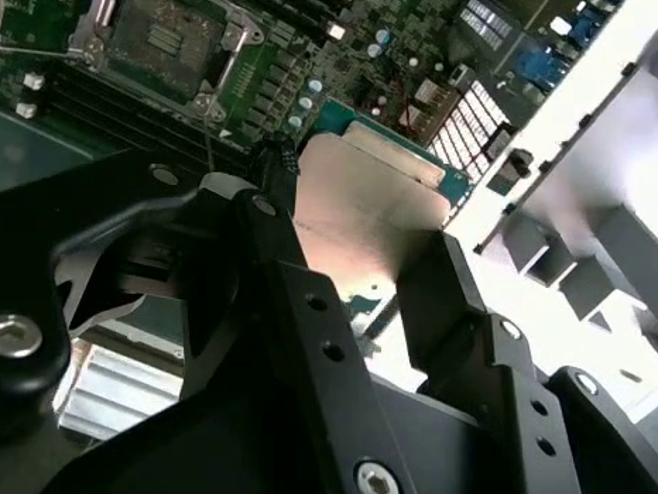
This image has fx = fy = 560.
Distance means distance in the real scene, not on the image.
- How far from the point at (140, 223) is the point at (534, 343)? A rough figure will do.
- Around 18 in.
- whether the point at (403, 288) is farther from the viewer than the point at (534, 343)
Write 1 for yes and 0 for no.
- 0
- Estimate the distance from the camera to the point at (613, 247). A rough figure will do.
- Around 16 in.
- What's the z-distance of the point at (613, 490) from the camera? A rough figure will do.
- Around 4 in.
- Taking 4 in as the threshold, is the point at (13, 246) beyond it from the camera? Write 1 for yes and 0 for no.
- 0
